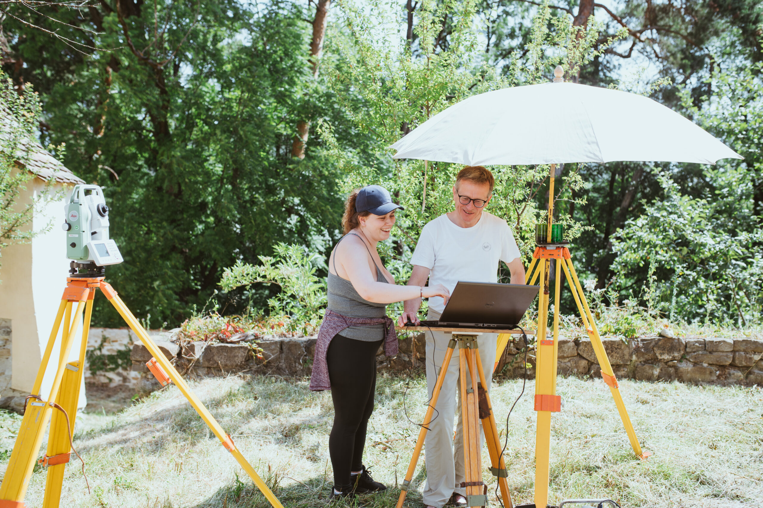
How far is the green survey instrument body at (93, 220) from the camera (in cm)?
225.6
